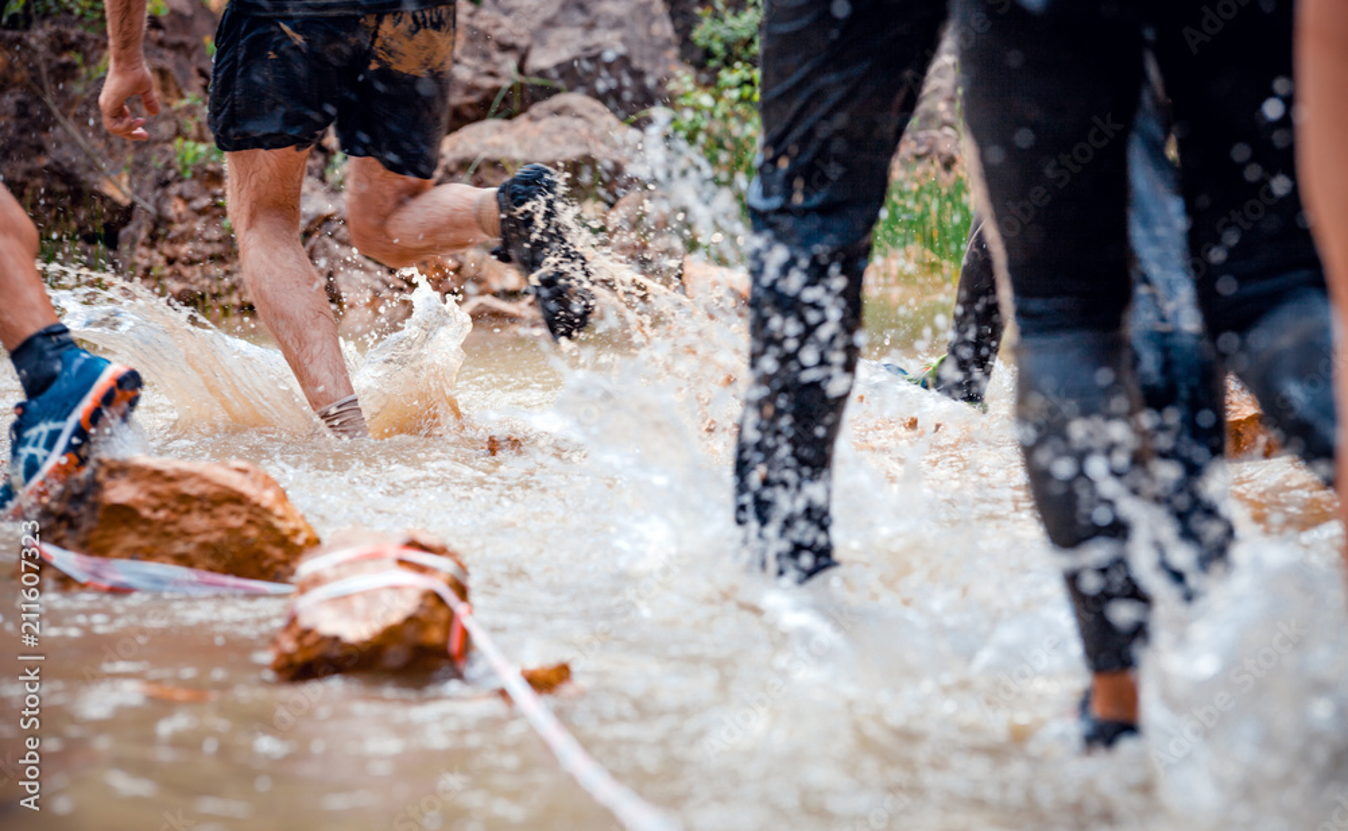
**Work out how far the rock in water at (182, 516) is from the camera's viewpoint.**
It's about 168.5 cm away.

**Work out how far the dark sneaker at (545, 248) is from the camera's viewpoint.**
It's about 234.7 cm away.

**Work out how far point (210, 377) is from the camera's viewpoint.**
It's about 250.5 cm away.

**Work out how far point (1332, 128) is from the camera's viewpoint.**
It's about 110.5 cm away.

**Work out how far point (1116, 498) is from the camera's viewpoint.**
It's about 127.9 cm away.

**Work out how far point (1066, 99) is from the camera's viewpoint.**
It's about 128.7 cm away.

